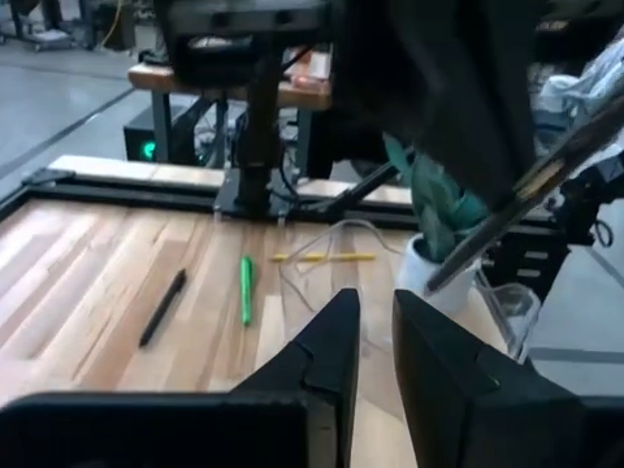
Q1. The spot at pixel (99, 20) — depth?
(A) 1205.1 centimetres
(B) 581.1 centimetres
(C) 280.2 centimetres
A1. (B)

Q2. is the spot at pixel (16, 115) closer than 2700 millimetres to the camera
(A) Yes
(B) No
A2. (B)

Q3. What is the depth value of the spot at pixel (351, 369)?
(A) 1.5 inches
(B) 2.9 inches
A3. (B)

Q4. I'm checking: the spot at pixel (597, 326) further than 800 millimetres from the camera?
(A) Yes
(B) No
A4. (A)

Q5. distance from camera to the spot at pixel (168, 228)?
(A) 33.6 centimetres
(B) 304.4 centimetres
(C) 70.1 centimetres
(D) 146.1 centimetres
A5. (C)

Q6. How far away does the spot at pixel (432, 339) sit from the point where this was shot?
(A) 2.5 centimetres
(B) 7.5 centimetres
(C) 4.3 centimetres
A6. (B)

